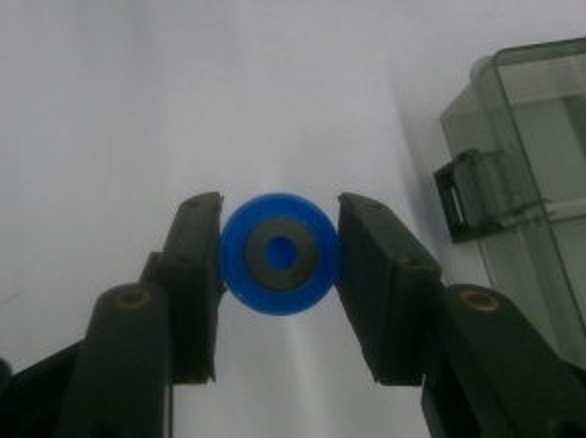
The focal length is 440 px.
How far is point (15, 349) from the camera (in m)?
0.148
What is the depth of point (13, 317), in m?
0.151
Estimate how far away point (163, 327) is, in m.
0.061
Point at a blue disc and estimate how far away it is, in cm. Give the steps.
Pixel: (277, 209)
Opposite edges: (279, 195), (279, 315)
Size in the image = 315 - 195 = 120 px
Physical size ≈ 2.4 cm
Depth = focal length × physical size / size in the image = 440 × 2.4 / 120 = 8.8 cm
